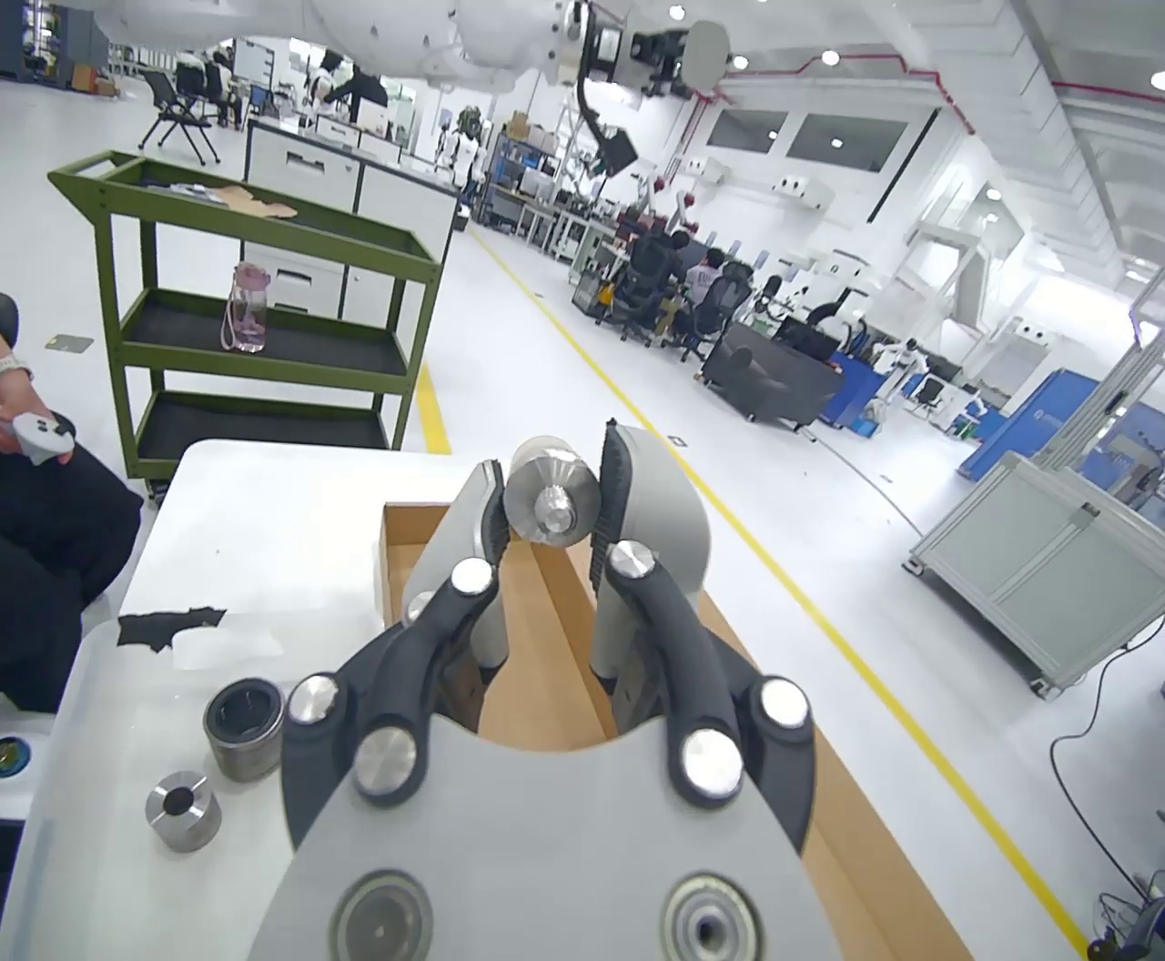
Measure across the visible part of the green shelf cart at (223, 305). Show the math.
Physical span ≈ 69.5 cm
Edges: (103, 325), (440, 270)
Span in pixels = sqrt((440 - 103)^2 + (325 - 270)^2) = 341 px
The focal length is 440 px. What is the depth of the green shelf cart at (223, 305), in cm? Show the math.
Depth = focal length * physical span / span in pixels = 440 * 69.5 / 341 = 89.7 cm
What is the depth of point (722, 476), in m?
2.36
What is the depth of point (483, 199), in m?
5.29
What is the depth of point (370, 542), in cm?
53.5
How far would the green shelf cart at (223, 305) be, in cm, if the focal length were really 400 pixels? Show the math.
Depth = focal length * physical span / span in pixels = 400 * 69.5 / 341 = 81.5 cm
